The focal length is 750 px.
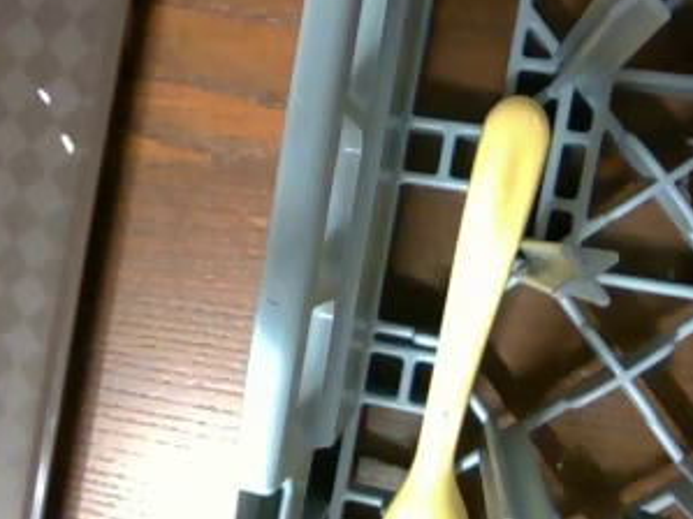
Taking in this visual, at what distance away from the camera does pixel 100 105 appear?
249 millimetres

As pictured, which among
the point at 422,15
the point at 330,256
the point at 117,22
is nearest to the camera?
the point at 330,256

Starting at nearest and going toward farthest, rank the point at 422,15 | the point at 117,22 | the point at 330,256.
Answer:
the point at 330,256 < the point at 422,15 < the point at 117,22

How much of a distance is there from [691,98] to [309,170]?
0.417 feet

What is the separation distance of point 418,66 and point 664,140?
0.234 ft

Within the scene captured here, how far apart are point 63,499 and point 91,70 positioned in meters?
0.15

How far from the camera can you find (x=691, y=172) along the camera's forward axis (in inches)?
8.53

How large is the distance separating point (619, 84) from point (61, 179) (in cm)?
17.7

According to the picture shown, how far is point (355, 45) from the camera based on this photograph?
14.9cm

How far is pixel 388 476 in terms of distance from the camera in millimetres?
242

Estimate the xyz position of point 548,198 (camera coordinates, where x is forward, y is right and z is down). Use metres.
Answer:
(0.217, 0.055, -0.017)

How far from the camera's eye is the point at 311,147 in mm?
144

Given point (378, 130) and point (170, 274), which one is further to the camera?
point (170, 274)

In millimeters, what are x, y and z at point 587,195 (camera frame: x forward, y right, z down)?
(216, 65, -17)

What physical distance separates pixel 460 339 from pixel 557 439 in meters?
0.05

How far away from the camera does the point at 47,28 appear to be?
0.826ft

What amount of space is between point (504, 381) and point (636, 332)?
0.04 metres

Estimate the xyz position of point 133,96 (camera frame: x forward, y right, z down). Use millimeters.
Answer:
(251, -72, -55)

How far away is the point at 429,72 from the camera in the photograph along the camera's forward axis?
234 millimetres

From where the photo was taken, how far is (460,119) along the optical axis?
0.23 m

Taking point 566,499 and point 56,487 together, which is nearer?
point 566,499

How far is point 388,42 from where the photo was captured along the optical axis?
0.567ft

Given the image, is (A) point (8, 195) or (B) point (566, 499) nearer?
(B) point (566, 499)
